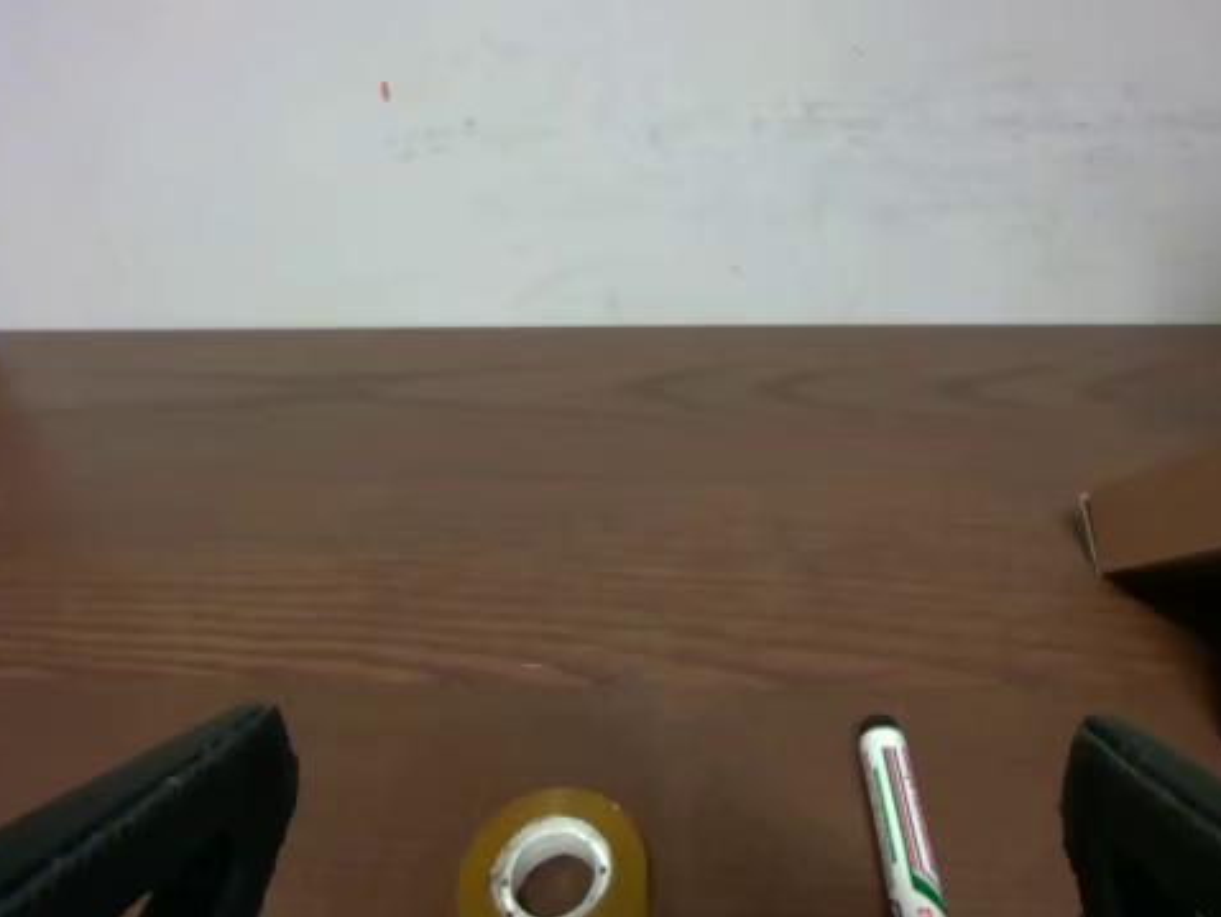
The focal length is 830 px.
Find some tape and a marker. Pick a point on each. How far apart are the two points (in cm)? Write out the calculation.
Tape: pixel (558, 821), depth ≈ 25.2 cm
Marker: pixel (882, 744), depth ≈ 27.6 cm
Offset across the image ≈ 10.6 cm
Depth offset = 27.6 − 25.2 = 2.4 cm
Distance = √(offset across the image² + depth offset²) = √(10.6² + 2.4²) = 10.9 cm
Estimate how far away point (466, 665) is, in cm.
33.2
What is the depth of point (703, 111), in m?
0.515
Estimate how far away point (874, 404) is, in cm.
50.7
